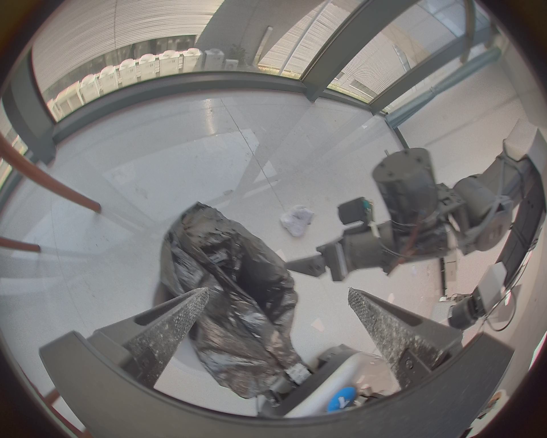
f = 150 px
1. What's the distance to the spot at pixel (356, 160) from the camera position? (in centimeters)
90.5 centimetres
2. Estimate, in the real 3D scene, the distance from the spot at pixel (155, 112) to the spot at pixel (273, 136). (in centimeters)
49.7 centimetres
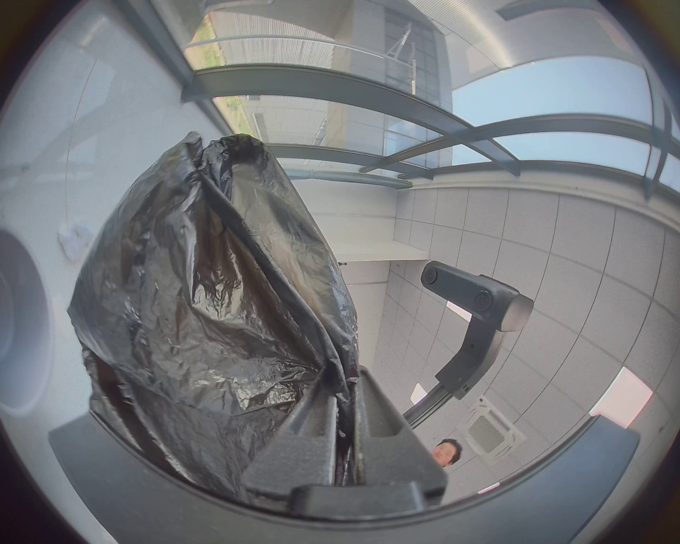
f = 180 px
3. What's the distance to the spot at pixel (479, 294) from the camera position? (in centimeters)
14.9 centimetres
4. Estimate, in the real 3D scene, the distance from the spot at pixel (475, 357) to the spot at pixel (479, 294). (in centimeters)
14.6 centimetres
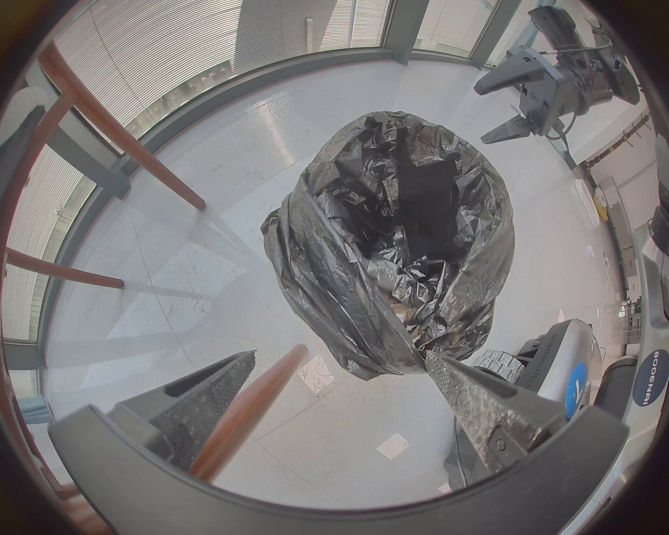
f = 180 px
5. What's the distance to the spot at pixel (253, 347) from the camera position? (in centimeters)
33.4 centimetres
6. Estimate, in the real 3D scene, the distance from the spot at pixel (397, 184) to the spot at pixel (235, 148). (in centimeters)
47.6 centimetres
